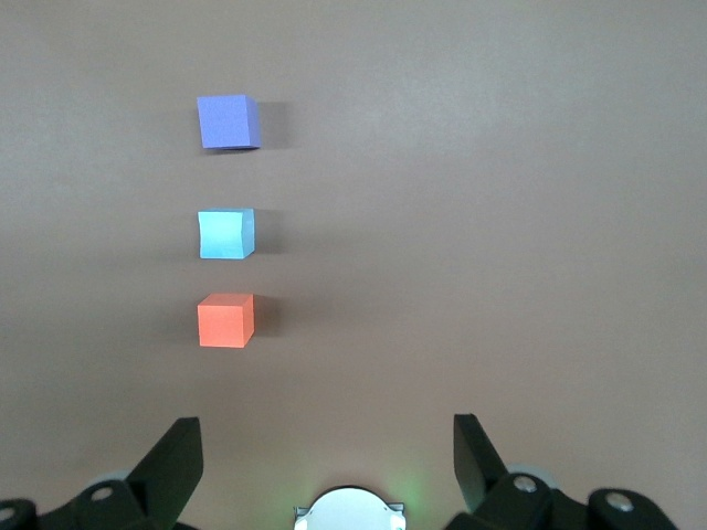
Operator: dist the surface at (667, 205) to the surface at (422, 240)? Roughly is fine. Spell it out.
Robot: thirty-five centimetres
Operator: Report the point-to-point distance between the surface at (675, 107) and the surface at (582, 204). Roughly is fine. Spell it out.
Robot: seventeen centimetres
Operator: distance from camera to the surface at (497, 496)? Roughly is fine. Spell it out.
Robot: ten centimetres
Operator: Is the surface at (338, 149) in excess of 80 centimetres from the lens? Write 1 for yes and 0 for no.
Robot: 0
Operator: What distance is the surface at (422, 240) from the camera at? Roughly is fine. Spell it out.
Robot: sixty-one centimetres
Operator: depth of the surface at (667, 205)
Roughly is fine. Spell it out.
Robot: sixty centimetres
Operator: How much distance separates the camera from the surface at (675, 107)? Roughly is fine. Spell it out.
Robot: fifty-six centimetres
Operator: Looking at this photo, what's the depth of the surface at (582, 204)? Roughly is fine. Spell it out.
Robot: sixty centimetres
